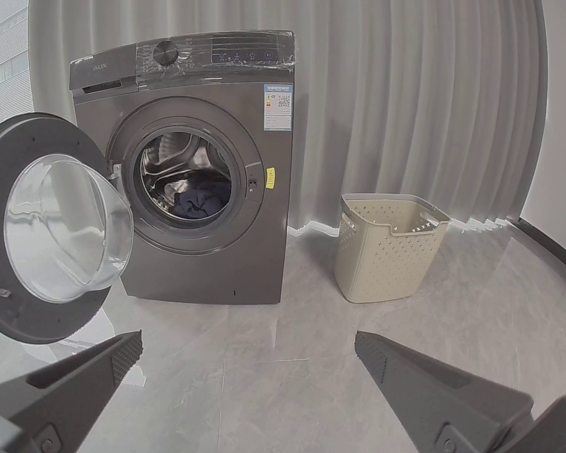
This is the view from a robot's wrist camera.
Given the surface at 243,45 and the basket at pixel 389,247, return the one farther from the camera. Answer: The basket at pixel 389,247.
Tell me which of the surface at 123,29 and the surface at 142,117 is more distant from the lens. Answer: The surface at 123,29.
How far into the scene is the surface at 132,289, counting from the camera? Roughly is fine. Answer: 72 cm.
